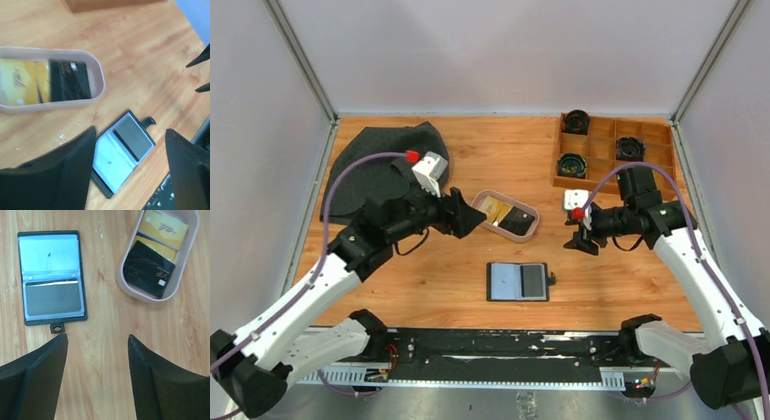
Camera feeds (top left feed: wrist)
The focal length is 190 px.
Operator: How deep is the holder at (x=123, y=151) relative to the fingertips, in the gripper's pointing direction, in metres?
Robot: 0.095 metres.
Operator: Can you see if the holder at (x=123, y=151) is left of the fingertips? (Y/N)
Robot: Y.
